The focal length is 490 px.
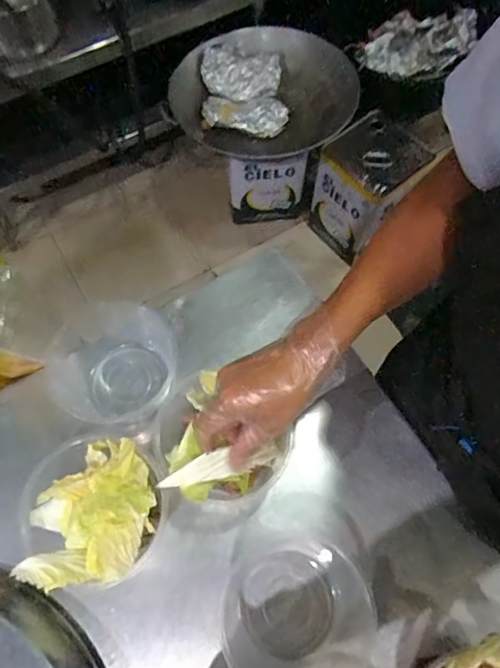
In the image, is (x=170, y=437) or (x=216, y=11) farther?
(x=216, y=11)

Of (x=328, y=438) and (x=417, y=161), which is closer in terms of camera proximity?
(x=328, y=438)

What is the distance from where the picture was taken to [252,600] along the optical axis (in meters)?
0.54

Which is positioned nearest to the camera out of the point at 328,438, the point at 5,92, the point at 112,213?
the point at 328,438

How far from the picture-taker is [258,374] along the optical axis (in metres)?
0.45

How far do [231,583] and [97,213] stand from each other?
4.086 feet

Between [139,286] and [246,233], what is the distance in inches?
15.77

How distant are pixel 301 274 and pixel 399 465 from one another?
113.4 cm

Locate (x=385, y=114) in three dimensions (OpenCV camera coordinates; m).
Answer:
(0.380, -0.618, 1.392)

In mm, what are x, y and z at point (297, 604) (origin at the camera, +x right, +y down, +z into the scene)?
(52, 296, 540)

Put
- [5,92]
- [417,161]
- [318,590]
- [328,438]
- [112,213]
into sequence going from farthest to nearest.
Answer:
[112,213], [417,161], [5,92], [328,438], [318,590]

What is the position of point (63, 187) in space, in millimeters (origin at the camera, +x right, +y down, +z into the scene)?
(-586, -459, 1556)

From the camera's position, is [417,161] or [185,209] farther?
[185,209]

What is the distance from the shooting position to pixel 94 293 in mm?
1466

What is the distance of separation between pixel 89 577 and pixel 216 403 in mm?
210

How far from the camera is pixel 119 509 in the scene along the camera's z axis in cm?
48.6

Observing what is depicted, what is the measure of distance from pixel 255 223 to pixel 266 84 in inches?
16.52

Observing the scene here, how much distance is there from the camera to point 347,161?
1.31 metres

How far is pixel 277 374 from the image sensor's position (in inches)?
17.52

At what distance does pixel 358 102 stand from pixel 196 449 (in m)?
1.21

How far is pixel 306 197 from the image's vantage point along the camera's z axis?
1.59m

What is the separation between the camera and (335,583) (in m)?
0.55

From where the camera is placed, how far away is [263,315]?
0.67 metres
